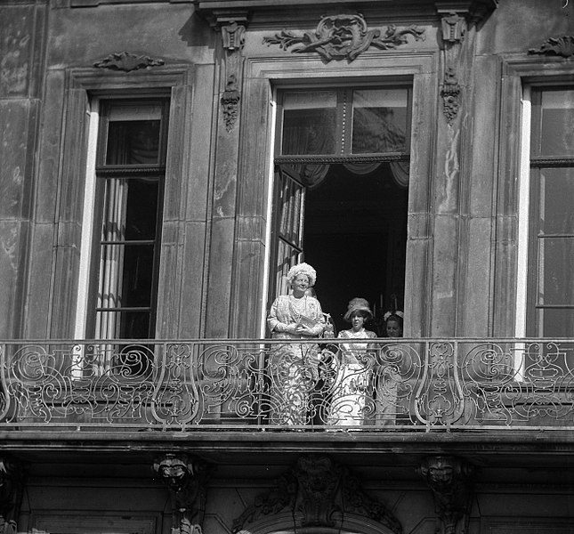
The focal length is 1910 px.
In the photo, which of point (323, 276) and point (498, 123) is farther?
point (323, 276)

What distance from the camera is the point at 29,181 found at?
740 inches

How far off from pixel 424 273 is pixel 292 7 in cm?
297

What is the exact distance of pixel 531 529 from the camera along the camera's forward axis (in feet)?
55.1

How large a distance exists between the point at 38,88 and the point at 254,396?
4.02 metres

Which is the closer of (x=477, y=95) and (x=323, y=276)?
(x=477, y=95)

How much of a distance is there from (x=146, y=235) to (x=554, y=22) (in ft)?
14.7

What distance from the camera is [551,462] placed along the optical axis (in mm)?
16453

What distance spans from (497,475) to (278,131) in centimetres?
417

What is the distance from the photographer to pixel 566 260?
58.7 feet

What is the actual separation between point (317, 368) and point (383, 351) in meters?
0.63

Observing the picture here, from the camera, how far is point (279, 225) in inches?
733

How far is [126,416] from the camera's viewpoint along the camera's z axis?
17562 millimetres

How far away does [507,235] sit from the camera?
17.7m

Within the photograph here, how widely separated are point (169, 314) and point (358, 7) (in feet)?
11.4

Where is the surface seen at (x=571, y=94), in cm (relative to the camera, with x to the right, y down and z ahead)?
(271, -164, 1816)

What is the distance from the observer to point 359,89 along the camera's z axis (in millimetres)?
18641

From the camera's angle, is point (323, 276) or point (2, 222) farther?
point (323, 276)

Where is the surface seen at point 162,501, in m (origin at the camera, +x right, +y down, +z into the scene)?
(-1.15, 2.16, 17.56)

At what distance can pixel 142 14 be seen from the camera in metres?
19.0

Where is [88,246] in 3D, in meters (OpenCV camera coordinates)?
(-1.96, -0.21, 18.84)
